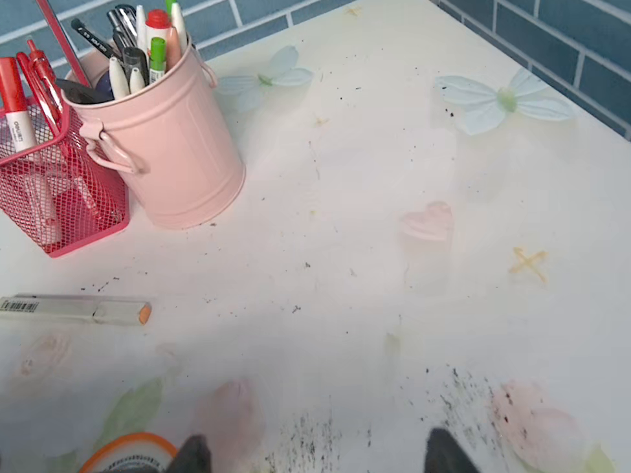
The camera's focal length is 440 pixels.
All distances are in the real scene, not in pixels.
the spot at (424, 296) / the spot at (549, 356) distance - 72 mm
the spot at (2, 319) / the spot at (33, 115) distance - 152 mm
the spot at (461, 290) / the spot at (473, 429) distance - 76 mm
lens-to-spot at (549, 356) distance - 244 mm
depth to the spot at (461, 290) - 277 mm
